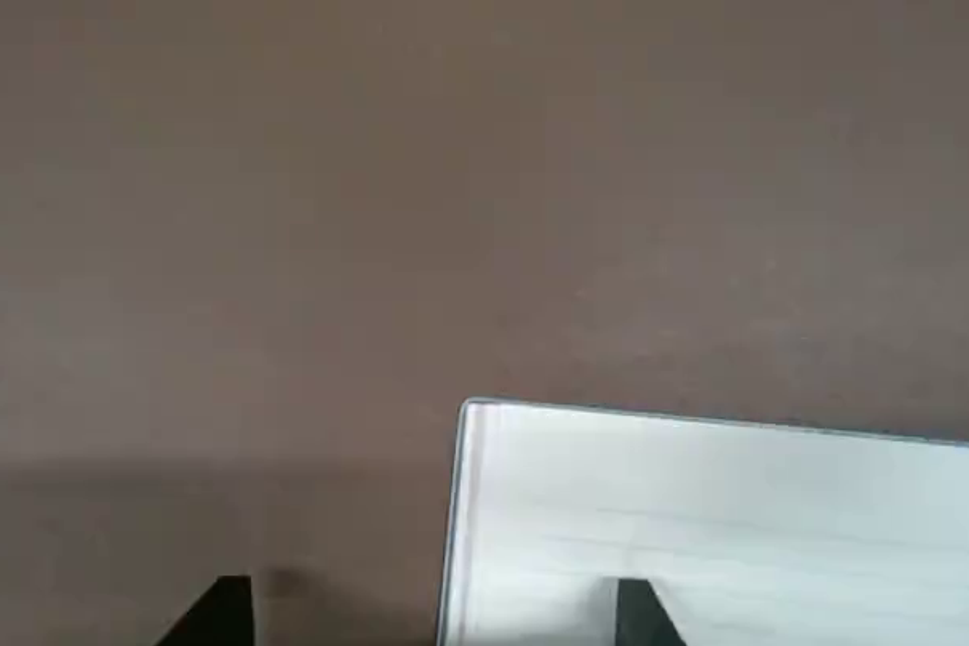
| the notebook located at 808,554 lateral side | right |
| TCP vertical move in camera frame for the notebook located at 808,554 | up |
